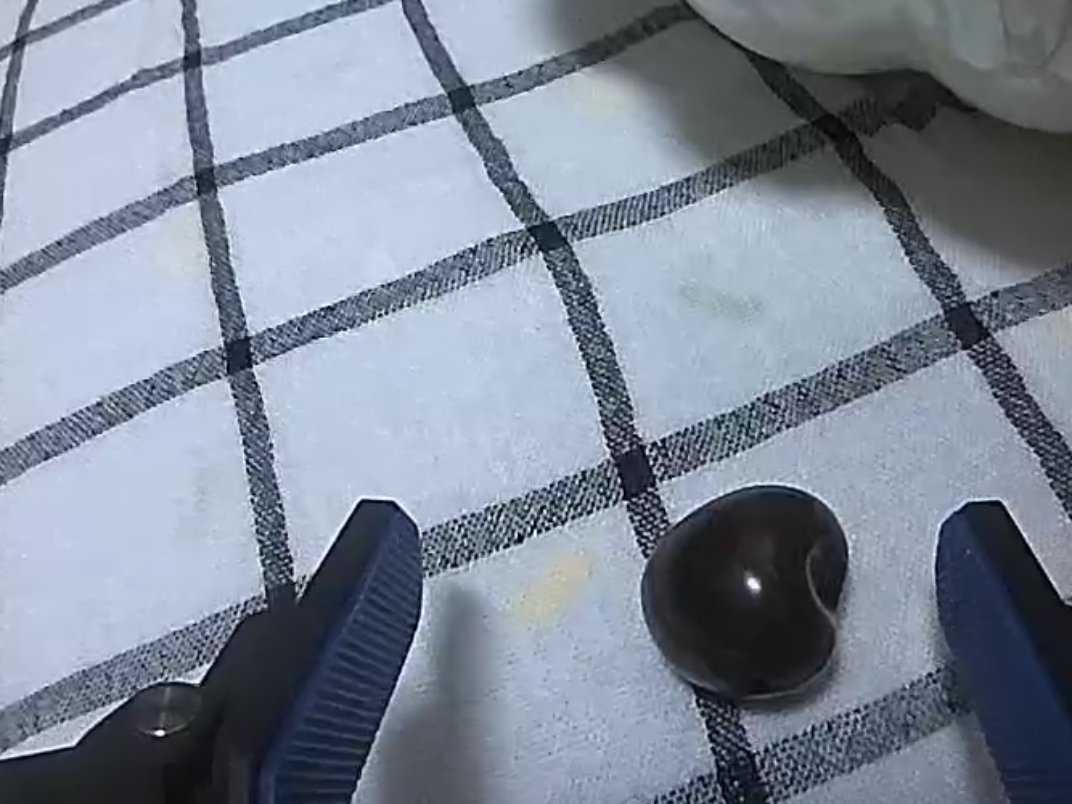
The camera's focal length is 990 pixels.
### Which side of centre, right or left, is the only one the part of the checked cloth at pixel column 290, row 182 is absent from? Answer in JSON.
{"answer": "right"}

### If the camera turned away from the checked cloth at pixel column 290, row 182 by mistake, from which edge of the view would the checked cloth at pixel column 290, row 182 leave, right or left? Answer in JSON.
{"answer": "left"}

